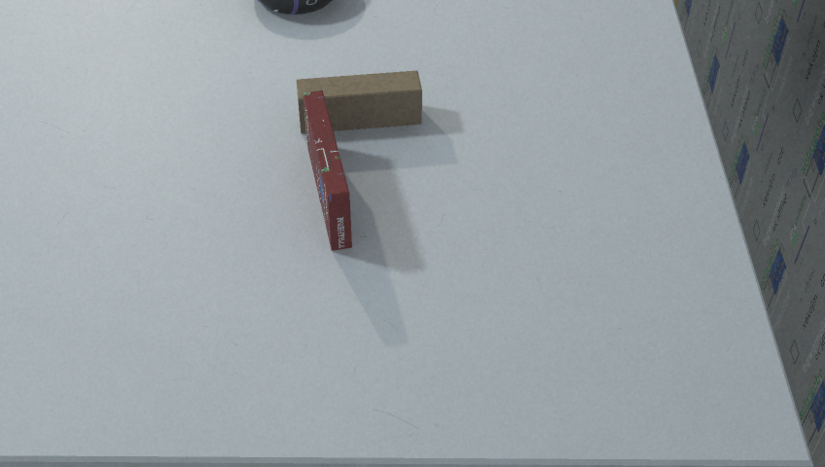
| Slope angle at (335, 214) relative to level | 90° |
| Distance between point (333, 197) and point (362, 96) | 0.106 m |
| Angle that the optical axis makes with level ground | 46° |
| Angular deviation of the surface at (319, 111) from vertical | 90° |
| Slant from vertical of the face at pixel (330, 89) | 90° |
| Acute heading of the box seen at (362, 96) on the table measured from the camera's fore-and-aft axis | 82° |
